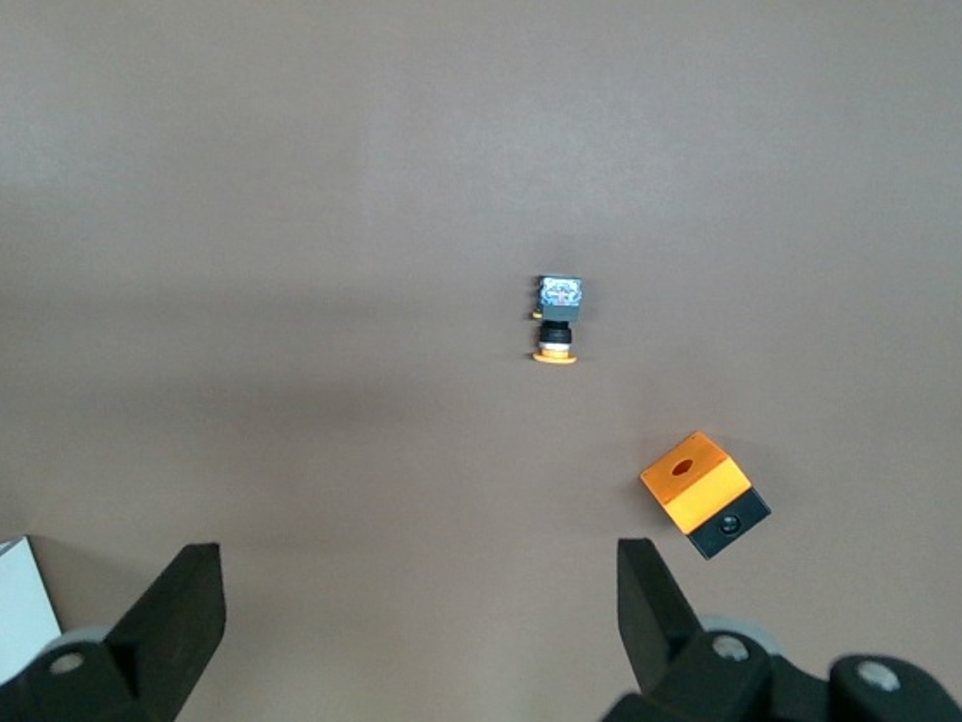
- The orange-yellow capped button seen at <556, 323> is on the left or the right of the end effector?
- Relative to my fingers, the orange-yellow capped button seen at <556, 323> is on my right.
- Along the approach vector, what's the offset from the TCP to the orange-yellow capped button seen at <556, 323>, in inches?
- The forward offset of the orange-yellow capped button seen at <556, 323> from the gripper's fingertips along the tool axis is 17.3 inches.
